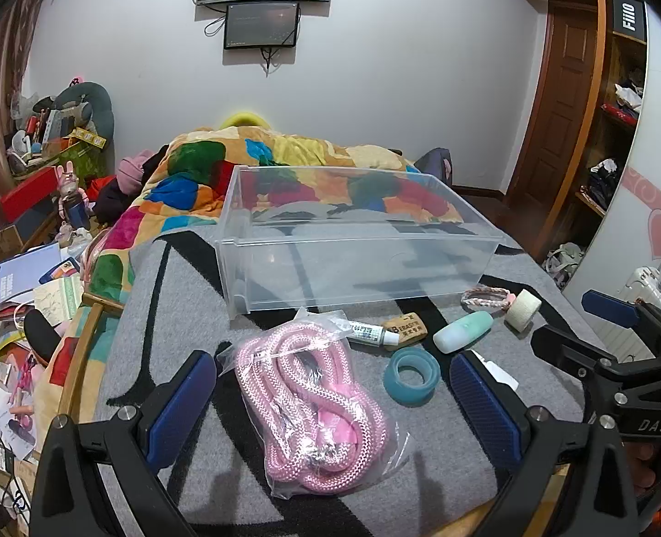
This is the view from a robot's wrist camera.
The tan eraser seen at [407, 329] and the point at [304, 47]: which is further from the camera? Tell me briefly.
That would be the point at [304, 47].
Is it the small white tube seen at [372, 334] or the point at [458, 221] that's farther from the camera? Tell me briefly.
The point at [458, 221] sits farther back.
If I'm looking through this camera, how far away is the mint bottle seen at [463, 329]? Round it. Tell me briefly.
That's 9 in.
Camera-to-white bandage roll seen at [523, 309] range? Round it. Tell me briefly.
It's about 9 in away.
For this photo, is the point at [336, 447] or the point at [482, 239] closer to the camera? Tell me briefly.
The point at [336, 447], by the look of it.
